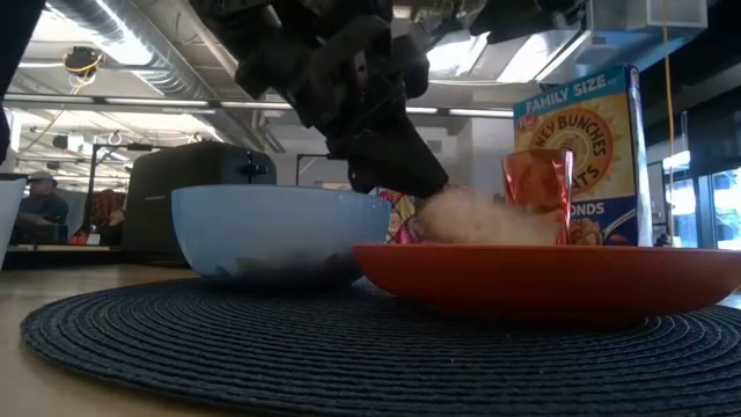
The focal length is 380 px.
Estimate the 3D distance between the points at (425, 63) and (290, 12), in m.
0.132
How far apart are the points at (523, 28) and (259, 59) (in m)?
0.301
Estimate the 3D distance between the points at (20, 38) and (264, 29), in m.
0.270
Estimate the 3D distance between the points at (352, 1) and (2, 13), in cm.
34.9
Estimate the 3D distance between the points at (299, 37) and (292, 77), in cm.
4.3
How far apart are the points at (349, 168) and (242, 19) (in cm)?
16.0
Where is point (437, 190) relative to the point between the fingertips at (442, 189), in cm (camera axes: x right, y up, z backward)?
-0.2, 0.0, -1.1
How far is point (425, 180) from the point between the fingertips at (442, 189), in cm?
2.0
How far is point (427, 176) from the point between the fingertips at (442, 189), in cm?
2.1
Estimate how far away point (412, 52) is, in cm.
30.9
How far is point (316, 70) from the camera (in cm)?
22.5
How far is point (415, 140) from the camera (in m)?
0.276
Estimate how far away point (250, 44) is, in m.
0.351
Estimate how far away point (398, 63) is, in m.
0.306
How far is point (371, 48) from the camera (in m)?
0.232
